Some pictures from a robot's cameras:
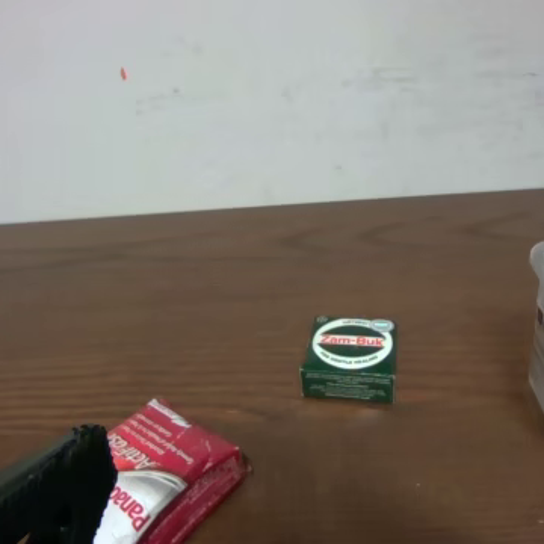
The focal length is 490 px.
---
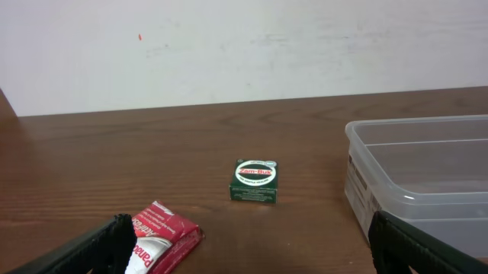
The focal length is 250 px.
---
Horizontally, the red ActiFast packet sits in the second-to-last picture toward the left.
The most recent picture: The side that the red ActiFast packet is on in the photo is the left.
